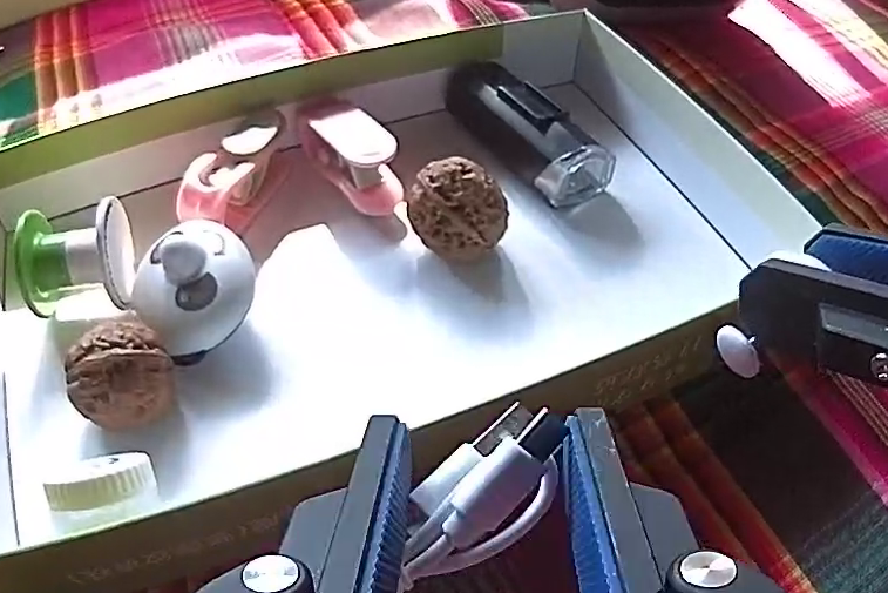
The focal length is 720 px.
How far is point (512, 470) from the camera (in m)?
0.109
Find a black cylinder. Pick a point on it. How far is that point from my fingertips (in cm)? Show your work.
Where the fingertips would meet: at (482, 436), depth ~ 13.1 cm
Black cylinder: at (527, 132), depth ~ 24.2 cm
Ahead = object depth - fingertip depth = 24.2 - 13.1 = 11.1 cm
Right of the fingertips ~ 1.5 cm
Down from the fingertips ~ -7.4 cm
Distance = sqrt(ahead**2 + right**2 + down**2) = sqrt(11.1**2 + 1.5**2 + (-7.4)**2) = 13.4 cm
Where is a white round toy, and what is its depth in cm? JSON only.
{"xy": [196, 283], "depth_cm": 18.7}
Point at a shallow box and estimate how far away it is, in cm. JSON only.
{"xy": [732, 203], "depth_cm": 23.2}
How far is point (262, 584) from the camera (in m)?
0.075
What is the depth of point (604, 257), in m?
0.231
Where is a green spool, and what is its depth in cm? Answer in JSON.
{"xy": [45, 261], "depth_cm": 18.4}
